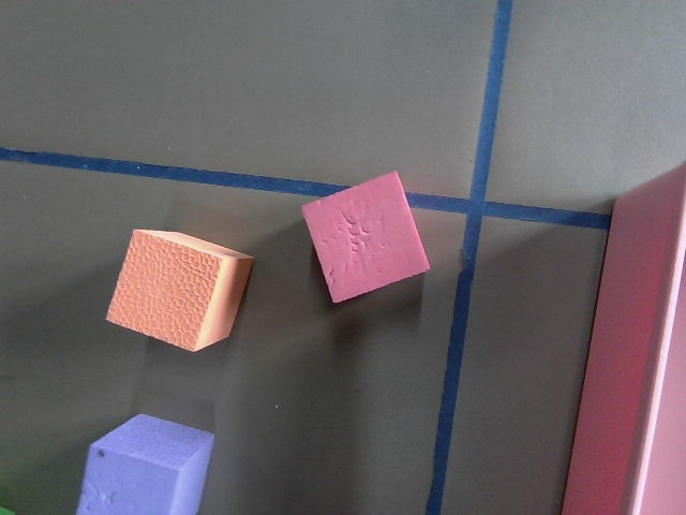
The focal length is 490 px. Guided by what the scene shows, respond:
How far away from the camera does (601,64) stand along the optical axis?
328mm

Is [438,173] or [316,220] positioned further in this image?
[438,173]

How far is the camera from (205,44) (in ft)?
1.175

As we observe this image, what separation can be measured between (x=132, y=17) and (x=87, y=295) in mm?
209

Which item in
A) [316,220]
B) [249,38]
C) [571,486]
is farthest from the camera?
[249,38]

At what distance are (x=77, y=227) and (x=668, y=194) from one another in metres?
0.383

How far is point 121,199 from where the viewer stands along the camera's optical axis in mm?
366

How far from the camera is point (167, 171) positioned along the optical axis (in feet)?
1.188

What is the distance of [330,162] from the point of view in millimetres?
349

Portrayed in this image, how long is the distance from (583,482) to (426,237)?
180mm

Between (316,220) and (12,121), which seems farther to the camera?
(12,121)

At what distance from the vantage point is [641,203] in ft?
0.919

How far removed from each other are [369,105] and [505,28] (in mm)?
105

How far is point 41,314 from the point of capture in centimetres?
37.4

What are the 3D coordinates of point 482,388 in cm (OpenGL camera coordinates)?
(9.6, -9.1, -33.8)

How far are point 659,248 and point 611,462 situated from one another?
4.61 inches

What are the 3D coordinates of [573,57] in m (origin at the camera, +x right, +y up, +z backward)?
(0.154, 0.133, -0.330)

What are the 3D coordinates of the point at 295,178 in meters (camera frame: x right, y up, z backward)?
(-0.034, 0.055, -0.352)

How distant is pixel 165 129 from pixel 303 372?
20.4cm

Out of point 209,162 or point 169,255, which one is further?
point 209,162

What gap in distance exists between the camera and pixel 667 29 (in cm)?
32.4

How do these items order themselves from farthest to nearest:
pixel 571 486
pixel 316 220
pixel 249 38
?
pixel 249 38 > pixel 571 486 > pixel 316 220

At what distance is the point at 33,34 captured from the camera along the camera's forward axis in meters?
0.372
